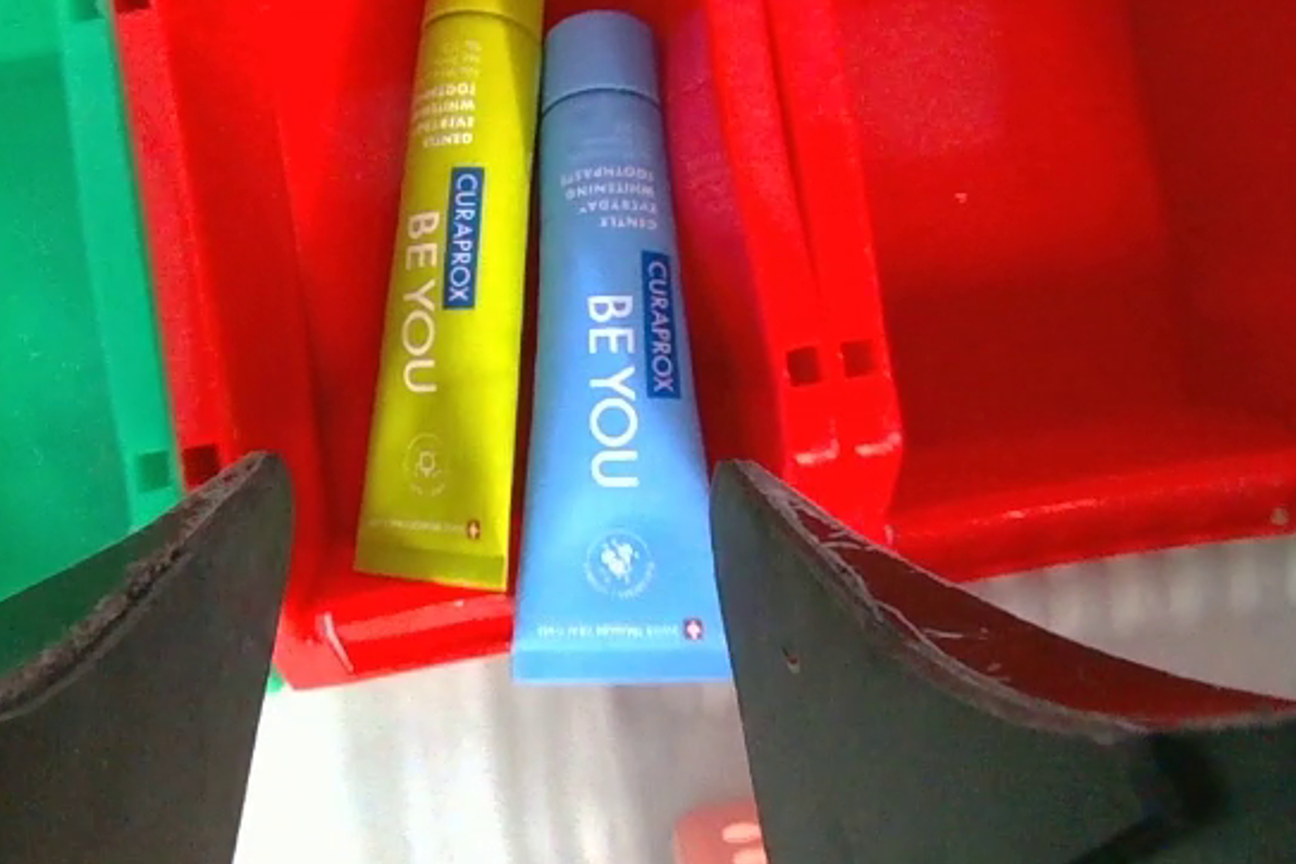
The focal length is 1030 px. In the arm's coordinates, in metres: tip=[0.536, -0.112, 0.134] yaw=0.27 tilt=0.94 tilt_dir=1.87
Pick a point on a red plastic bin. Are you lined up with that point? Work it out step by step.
Red plastic bin: at (232, 139)
Going straight down, the gripper lands at: (515, 469)
Offset right in the picture ≈ -0.061 m
Offset up in the picture ≈ 0.071 m
Picture right, in the arm's axes = (cos(yaw), sin(yaw)) = (cos(0.27), sin(0.27)) = (0.964, 0.267)
Picture up, in the arm's axes = (-sin(yaw), cos(yaw)) = (-0.267, 0.964)
Move = offset right × picture right + offset up × picture up = -0.061 × (0.964, 0.267) + 0.071 × (-0.267, 0.964) = (-0.078, 0.052) m
New position = tip + move = (0.536, -0.112) + (-0.078, 0.052) = (0.458, -0.060) m
Length of the move = √((-0.078)² + 0.052²) = 0.094 m
Lined up (within 0.02 m)? 0.094 ≥ 0.02, so no
